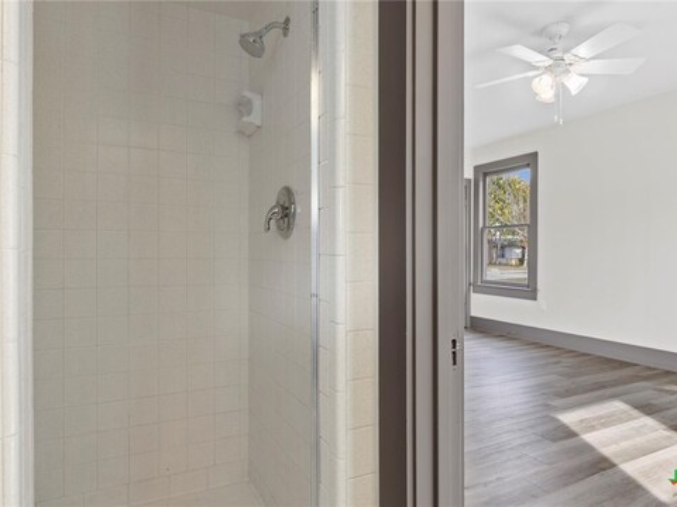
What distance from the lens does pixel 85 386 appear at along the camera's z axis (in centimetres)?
176

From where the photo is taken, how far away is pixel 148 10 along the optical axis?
6.14 feet

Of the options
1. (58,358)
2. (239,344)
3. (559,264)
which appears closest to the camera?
(58,358)

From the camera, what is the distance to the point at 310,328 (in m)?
1.22

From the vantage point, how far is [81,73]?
1.75 m

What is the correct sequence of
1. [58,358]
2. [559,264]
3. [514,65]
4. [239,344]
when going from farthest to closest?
[559,264]
[514,65]
[239,344]
[58,358]

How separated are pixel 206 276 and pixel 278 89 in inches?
35.2

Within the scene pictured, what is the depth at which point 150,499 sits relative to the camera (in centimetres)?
185

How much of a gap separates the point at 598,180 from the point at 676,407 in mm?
2247

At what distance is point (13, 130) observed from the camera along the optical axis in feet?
2.43

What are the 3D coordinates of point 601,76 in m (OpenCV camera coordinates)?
(2.00, -1.35, 3.37)

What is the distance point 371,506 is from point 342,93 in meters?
0.99

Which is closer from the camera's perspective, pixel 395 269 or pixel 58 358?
pixel 395 269

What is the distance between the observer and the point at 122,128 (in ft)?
6.01

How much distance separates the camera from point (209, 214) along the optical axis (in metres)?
2.00

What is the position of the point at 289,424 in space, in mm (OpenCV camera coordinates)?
(-168, 589, 1493)

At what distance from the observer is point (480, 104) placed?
395cm

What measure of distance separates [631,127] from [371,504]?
4.33 metres

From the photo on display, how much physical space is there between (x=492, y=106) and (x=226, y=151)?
289 cm

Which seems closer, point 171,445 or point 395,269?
point 395,269

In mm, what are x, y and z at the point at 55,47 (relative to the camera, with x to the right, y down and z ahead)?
(-1122, -819, 1702)

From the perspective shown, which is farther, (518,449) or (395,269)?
(518,449)

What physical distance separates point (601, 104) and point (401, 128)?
4005 mm
